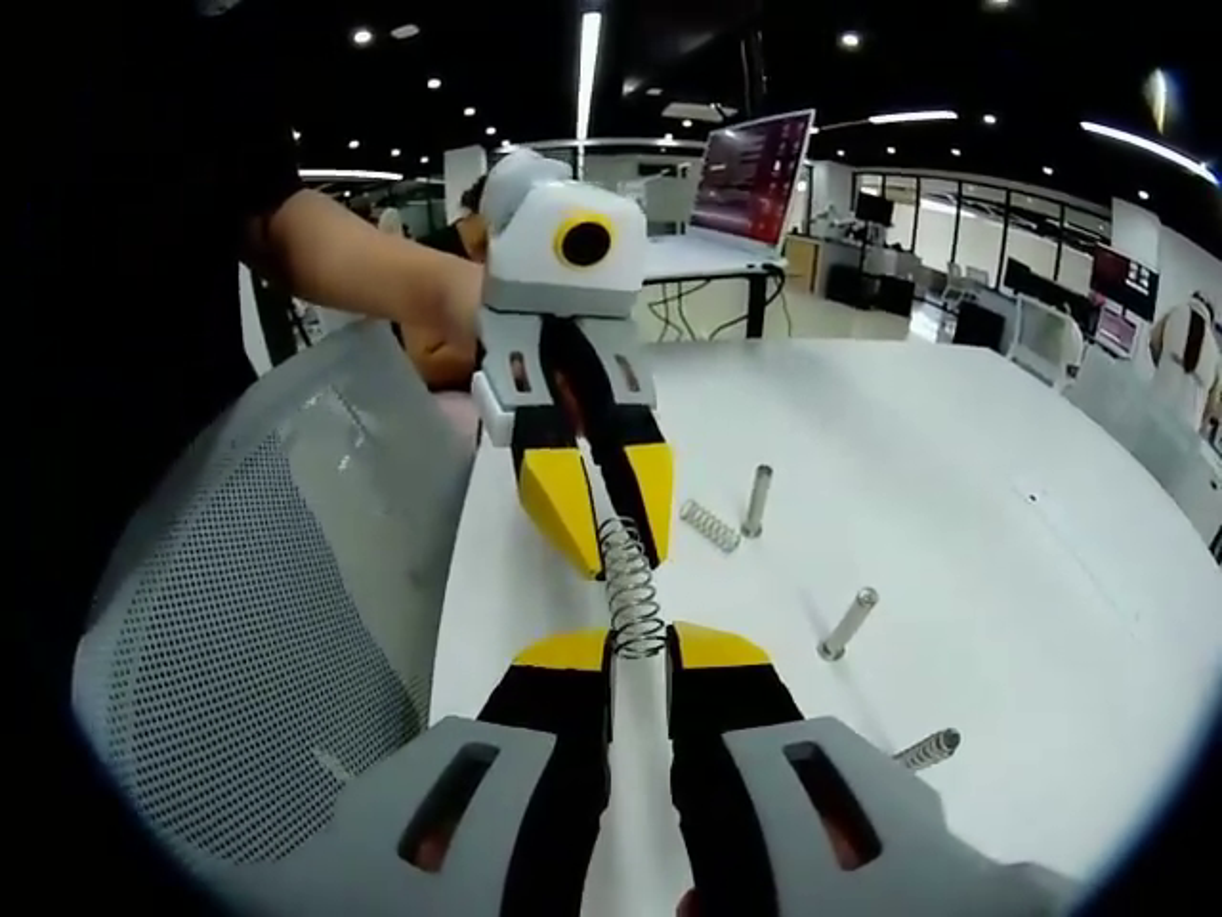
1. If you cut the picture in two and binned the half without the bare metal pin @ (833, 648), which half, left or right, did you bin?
Left
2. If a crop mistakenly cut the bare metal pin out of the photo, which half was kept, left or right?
Left
